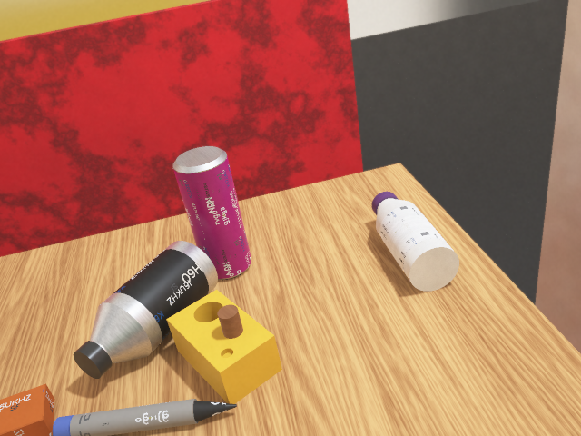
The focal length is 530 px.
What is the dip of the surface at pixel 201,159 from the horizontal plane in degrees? 0
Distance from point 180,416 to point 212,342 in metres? 0.06
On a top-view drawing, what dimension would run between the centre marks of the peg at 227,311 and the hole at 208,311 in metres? 0.04
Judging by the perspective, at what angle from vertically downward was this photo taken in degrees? 59
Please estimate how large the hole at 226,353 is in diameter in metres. 0.01
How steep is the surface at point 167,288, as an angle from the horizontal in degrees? 47
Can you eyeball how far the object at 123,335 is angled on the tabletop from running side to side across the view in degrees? 60
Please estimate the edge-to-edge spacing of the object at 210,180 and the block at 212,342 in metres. 0.06
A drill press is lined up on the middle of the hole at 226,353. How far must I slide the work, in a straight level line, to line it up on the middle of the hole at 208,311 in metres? 0.06
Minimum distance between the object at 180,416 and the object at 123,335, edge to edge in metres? 0.03
